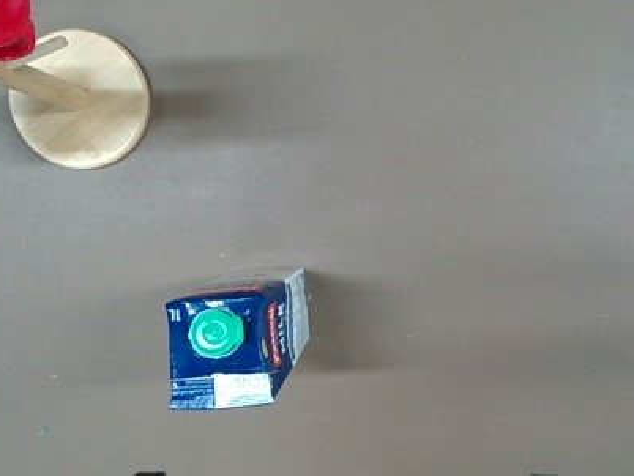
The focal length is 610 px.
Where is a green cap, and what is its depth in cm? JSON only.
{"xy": [215, 330], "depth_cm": 39.8}
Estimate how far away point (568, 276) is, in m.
0.60
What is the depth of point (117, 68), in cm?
55.5
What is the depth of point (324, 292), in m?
0.60
